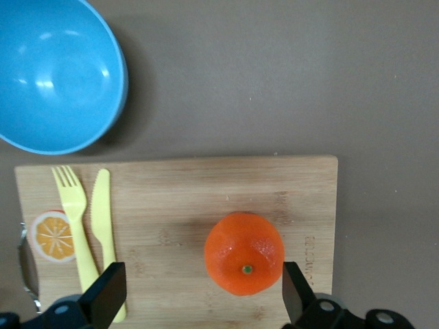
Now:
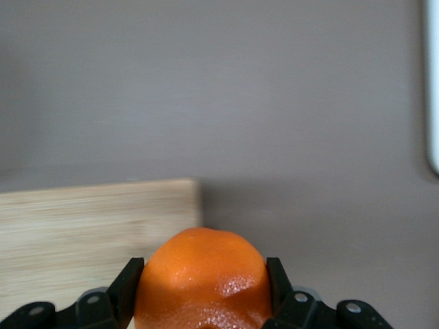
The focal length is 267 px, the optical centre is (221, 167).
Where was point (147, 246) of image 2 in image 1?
[289, 214]
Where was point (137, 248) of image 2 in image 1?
[280, 215]
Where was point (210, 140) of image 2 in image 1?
[351, 120]
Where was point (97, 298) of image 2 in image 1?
on the gripper
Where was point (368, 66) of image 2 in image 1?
out of view
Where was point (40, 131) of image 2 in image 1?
[199, 106]
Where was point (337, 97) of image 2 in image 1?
out of view
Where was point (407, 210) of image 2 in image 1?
out of view
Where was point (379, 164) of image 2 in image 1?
out of view
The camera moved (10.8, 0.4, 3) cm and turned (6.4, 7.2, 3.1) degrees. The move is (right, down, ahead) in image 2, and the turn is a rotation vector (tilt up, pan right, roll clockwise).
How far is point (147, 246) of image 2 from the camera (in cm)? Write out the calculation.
Match in image 1: (289, 214)
Lens distortion: small
Without the rotation = (289, 214) rotated by (-6.4, -7.2, -3.1) degrees = (259, 241)
Parallax in x = 259 - 147 = 112 px
Pixels from centre = 259 - 221 = 38 px
Depth = (focal length * move right - pixels from centre * move ahead) / parallax = (267 * 10.8 - 38 * 3) / 112 = (2883.6 - 114) / 112 = 2769.6 / 112 = 24.7 cm
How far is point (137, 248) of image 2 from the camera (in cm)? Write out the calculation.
Match in image 1: (280, 215)
Lens distortion: small
Without the rotation = (280, 215) rotated by (-6.4, -7.2, -3.1) degrees = (250, 243)
Parallax in x = 250 - 137 = 113 px
Pixels from centre = 250 - 221 = 29 px
Depth = (focal length * move right - pixels from centre * move ahead) / parallax = (267 * 10.8 - 29 * 3) / 113 = (2883.6 - 87) / 113 = 2796.6 / 113 = 24.7 cm
